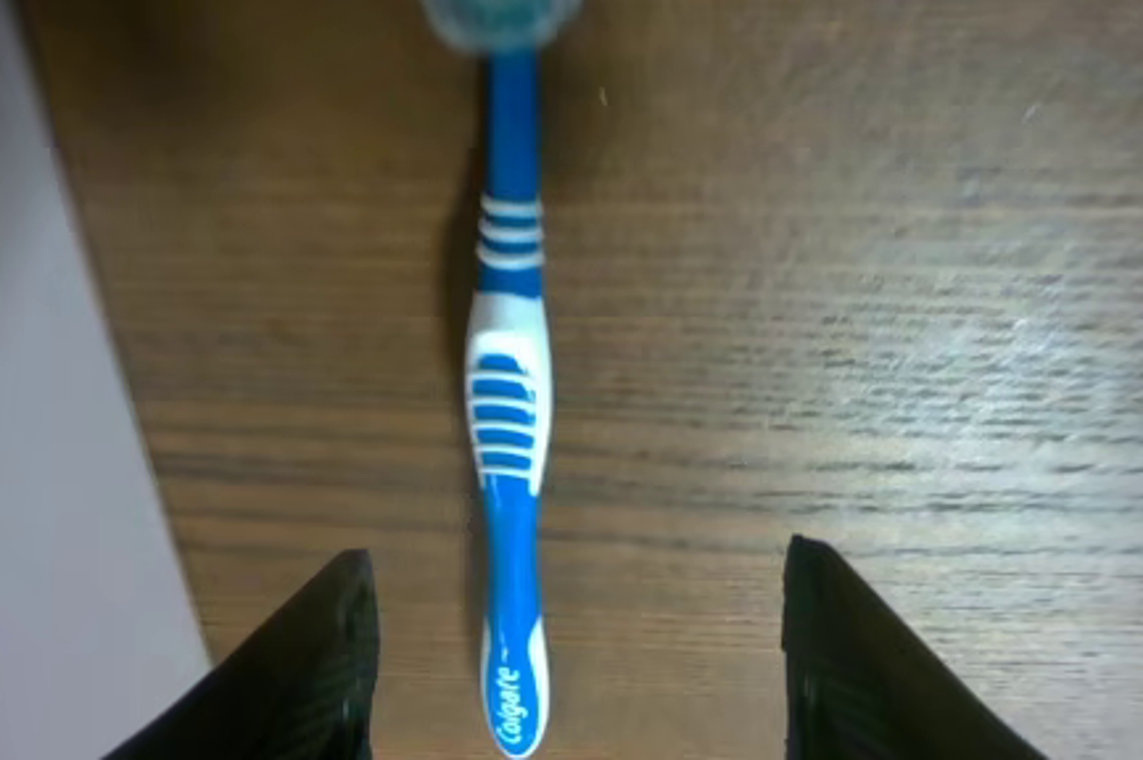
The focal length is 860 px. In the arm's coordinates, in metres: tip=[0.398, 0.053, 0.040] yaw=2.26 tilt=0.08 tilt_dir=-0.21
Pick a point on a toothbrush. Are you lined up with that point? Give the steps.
Toothbrush: at (508, 349)
Where the gripper would land: (569, 356)
Gap right in the picture: about -0.010 m
Gap up in the picture: about 0.004 m
Picture right, in the arm's axes = (cos(yaw), sin(yaw)) = (cos(2.26), sin(2.26)) = (-0.636, 0.772)
Picture up, in the arm's axes = (-sin(yaw), cos(yaw)) = (-0.772, -0.636)
Move = gap right * picture right + gap up * picture up = -0.010 * (-0.636, 0.772) + 0.004 * (-0.772, -0.636) = (0.003, -0.010) m
Target = tip + move = (0.398, 0.053) + (0.003, -0.010) = (0.401, 0.043) m
Distance to move = sqrt(0.003^2 + (-0.010)^2) = 0.010 m
Lined up (within 0.02 m)? 0.010 < 0.02, so yes
